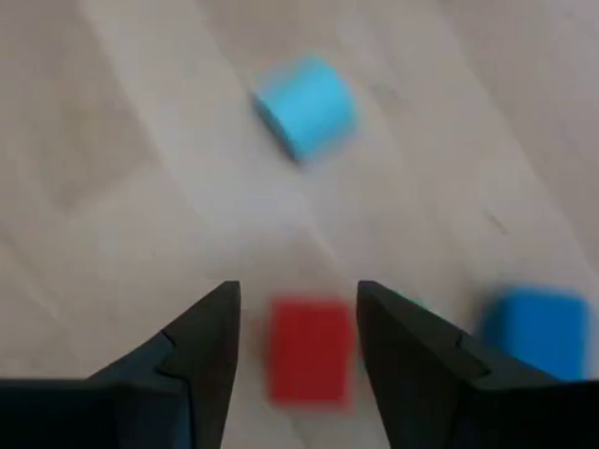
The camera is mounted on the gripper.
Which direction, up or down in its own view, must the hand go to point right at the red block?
down
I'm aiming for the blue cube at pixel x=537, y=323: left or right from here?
right
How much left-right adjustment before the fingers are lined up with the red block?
8 mm to the right
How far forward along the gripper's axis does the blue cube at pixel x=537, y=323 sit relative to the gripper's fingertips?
about 27 mm
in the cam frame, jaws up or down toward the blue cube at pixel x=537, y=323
down
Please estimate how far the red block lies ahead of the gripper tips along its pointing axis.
about 24 mm
